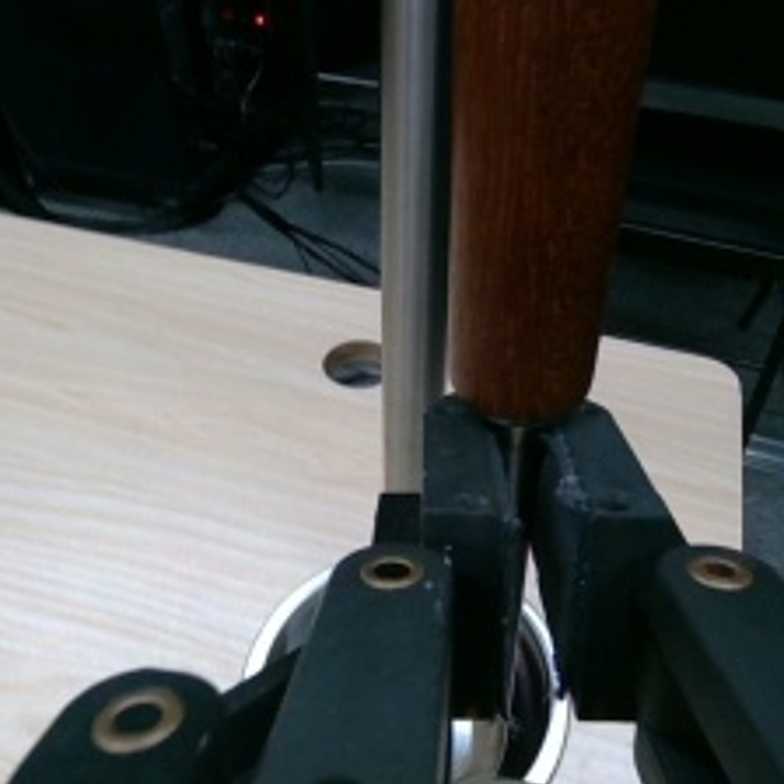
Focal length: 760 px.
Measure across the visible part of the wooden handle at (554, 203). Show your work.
Actual size ≈ 1.8 cm
Edge pixels: (454, 201), (622, 205)
Apparent size = √((622 − 454)² + (205 − 201)²) = 168 px
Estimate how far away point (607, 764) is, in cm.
32.6
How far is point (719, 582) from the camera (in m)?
0.072
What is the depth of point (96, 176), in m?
1.763
